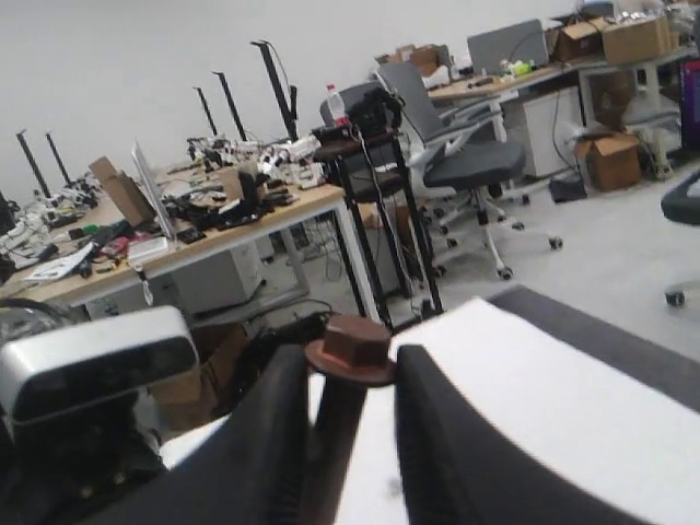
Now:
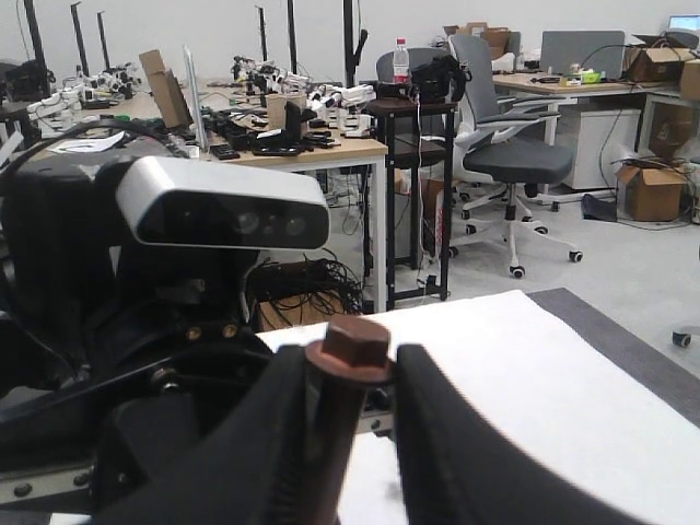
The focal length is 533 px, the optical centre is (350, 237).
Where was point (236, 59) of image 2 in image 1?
[189, 141]
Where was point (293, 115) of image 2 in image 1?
[247, 183]
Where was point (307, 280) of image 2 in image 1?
[304, 338]
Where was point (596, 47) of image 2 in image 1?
[519, 40]
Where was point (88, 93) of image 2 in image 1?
[50, 214]
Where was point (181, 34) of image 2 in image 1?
[129, 132]
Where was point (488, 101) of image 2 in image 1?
[430, 118]
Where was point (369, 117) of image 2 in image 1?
[320, 165]
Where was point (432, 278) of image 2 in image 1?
[427, 302]
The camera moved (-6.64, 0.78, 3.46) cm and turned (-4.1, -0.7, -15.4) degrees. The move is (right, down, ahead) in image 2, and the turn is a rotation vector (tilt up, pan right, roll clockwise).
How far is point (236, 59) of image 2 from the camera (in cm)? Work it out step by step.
Same point in image 1: (189, 141)
Lens distortion: small
With the camera's turn undone = (189, 141) rotated by (4.1, 0.7, 15.4) degrees = (230, 63)
Shift in x = 230 - 236 = -6 px, too small to triangulate
Estimated depth ≈ 425.3 cm
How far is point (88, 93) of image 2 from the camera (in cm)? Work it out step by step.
Same point in image 1: (50, 214)
Lens distortion: small
With the camera's turn undone = (50, 214) rotated by (4.1, 0.7, 15.4) degrees = (77, 98)
Shift in x = 77 - 88 = -11 px
Pixels from centre = 77 - 350 = -273 px
Depth = (focal length · move right - pixels from centre · move ahead) / shift = (533 · (-6.64) - (-273) · 3.46) / (-11) = (-3539.12 - (-944.58)) / (-11) = -2594.54 / (-11) = 235.9 cm
